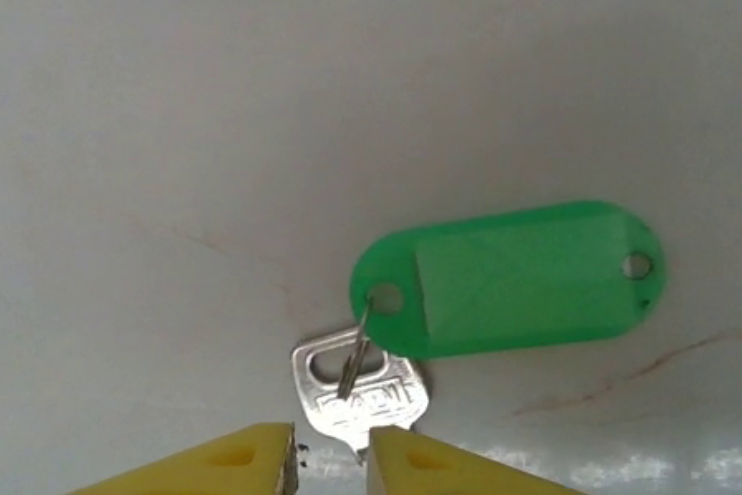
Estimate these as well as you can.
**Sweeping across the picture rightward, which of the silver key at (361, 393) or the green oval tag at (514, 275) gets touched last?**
the green oval tag

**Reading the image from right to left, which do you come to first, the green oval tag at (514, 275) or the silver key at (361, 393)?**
the green oval tag

